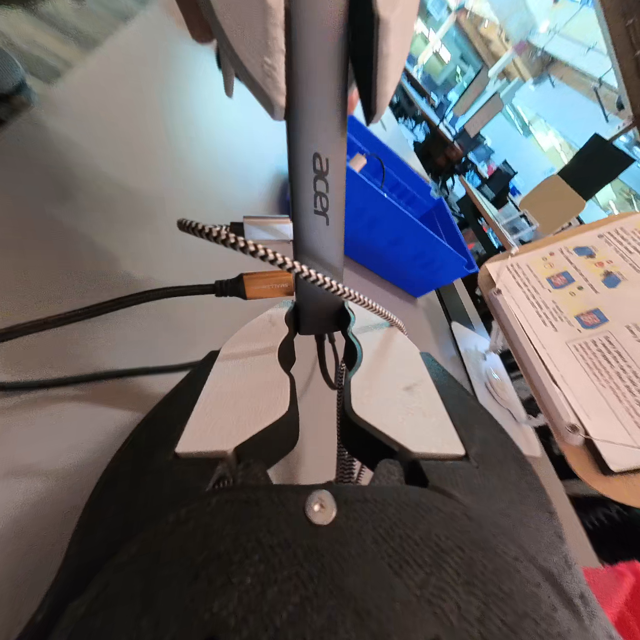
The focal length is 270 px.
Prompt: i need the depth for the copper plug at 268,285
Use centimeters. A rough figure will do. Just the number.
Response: 11

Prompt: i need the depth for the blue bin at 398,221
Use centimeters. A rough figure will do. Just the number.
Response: 34

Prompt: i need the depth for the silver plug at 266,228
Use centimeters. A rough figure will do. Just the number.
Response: 11

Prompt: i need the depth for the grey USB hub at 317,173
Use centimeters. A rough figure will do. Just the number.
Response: 9

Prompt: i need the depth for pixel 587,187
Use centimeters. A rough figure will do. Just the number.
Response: 147

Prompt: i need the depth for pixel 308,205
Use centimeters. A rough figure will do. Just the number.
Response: 10

